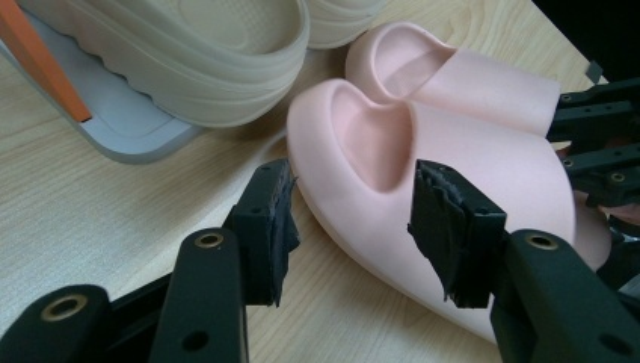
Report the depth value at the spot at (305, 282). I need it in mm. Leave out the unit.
182

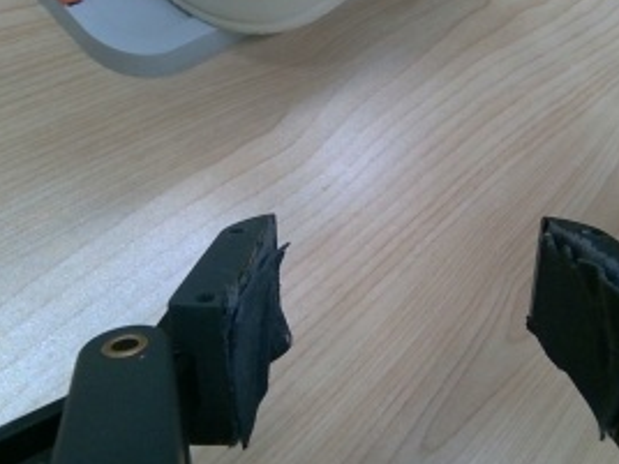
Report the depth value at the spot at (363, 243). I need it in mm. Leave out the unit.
194

